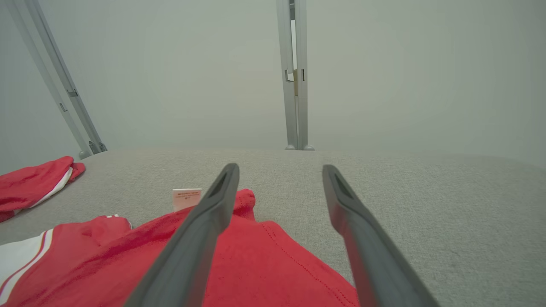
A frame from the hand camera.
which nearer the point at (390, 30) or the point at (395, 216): the point at (395, 216)
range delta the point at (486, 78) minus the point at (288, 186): 21 cm
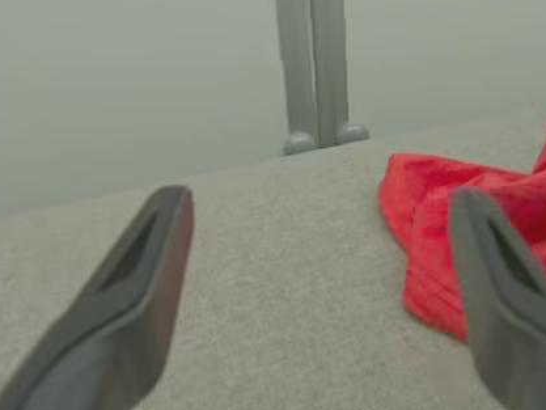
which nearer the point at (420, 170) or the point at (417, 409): the point at (417, 409)
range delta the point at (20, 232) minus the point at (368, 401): 14 cm
